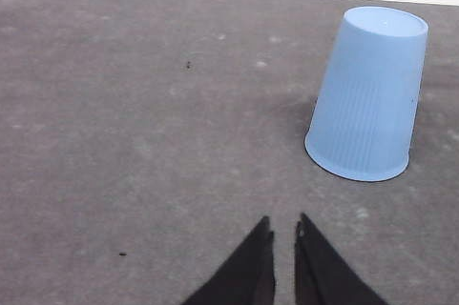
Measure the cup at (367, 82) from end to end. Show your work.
Physical span ≈ 12.5 cm
Edges: (352, 178), (379, 7)
Span in pixels = sqrt((379 - 352)^2 + (178 - 7)^2) = 173 px
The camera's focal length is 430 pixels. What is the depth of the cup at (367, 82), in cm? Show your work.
Depth = focal length * physical span / span in pixels = 430 * 12.5 / 173 = 31.1 cm
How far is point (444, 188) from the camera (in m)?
0.327
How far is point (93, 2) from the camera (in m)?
0.585
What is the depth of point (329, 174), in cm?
32.7
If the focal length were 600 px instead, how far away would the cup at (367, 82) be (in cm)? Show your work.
Depth = focal length * physical span / span in pixels = 600 * 12.5 / 173 = 43.4 cm
